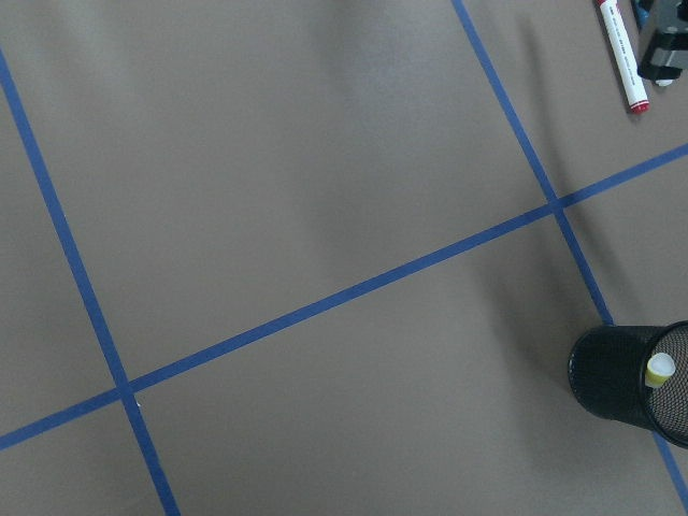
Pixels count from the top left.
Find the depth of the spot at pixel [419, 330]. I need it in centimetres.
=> 42.8
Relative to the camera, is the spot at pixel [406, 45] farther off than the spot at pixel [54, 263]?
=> yep
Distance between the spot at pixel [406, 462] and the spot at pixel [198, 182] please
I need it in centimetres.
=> 29.2
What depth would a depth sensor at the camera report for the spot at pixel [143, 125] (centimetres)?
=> 42.0
